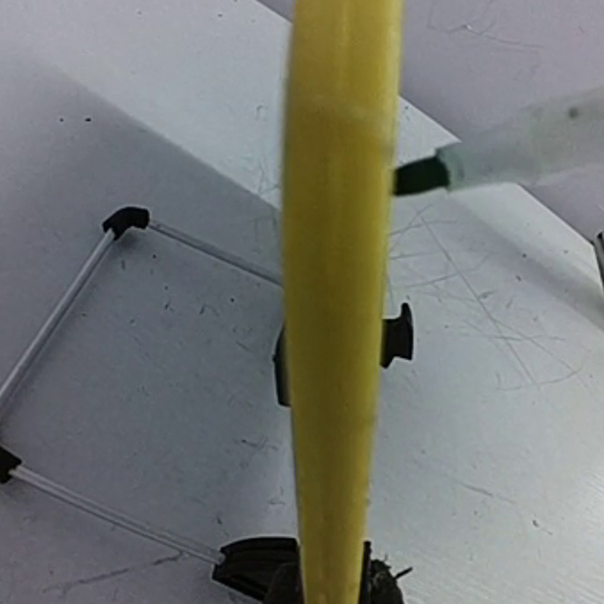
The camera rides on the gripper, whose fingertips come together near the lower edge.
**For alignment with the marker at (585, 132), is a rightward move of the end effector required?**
yes

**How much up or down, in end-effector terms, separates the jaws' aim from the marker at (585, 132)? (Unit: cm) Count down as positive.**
-7.5

